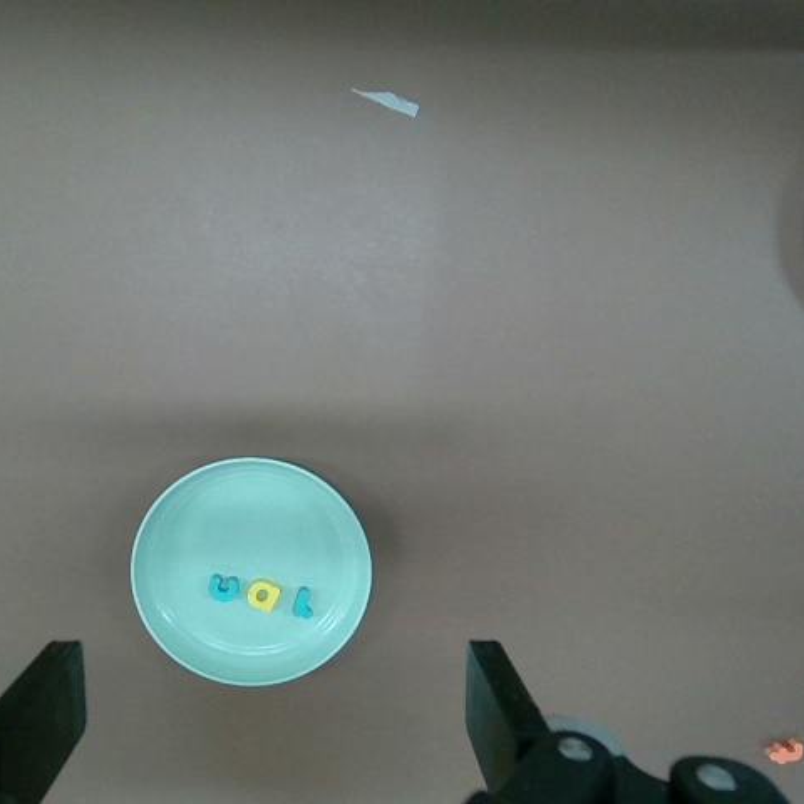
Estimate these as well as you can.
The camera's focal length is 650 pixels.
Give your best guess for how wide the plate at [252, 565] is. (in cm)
Approximately 19.8 cm.
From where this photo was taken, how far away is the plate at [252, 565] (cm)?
Approximately 55.5 cm.
